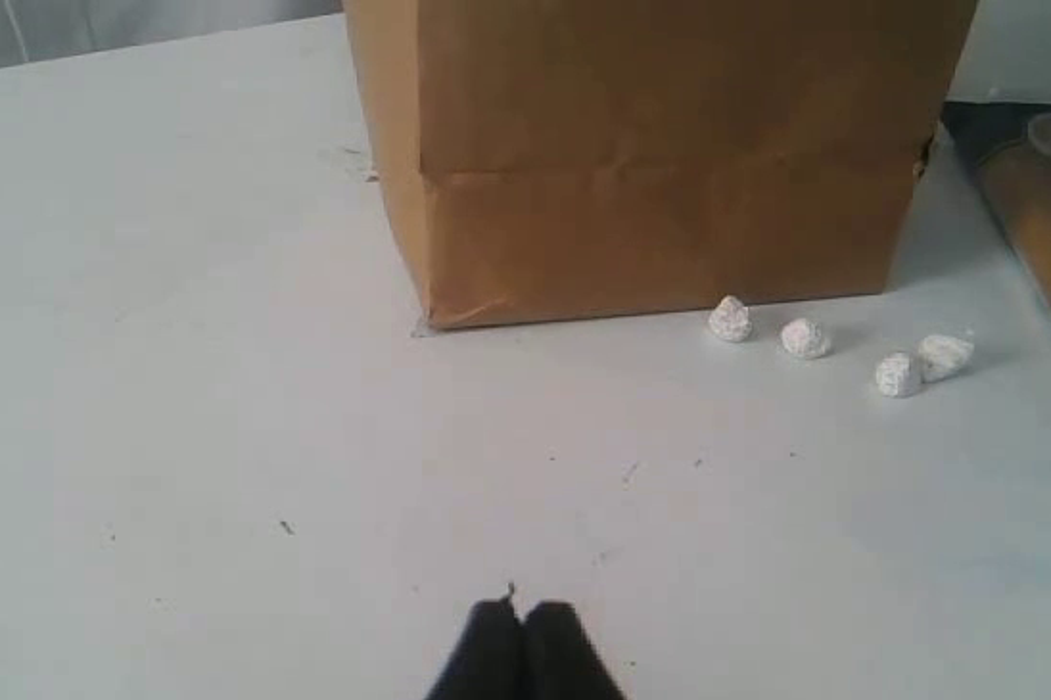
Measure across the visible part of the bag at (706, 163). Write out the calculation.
True size: about 23.2 cm
Edges: (376, 163), (917, 163)
Size in the image = 917 - 376 = 541 px
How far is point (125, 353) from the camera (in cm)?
40.0
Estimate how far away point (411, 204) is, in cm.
38.8
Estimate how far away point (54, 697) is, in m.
0.27
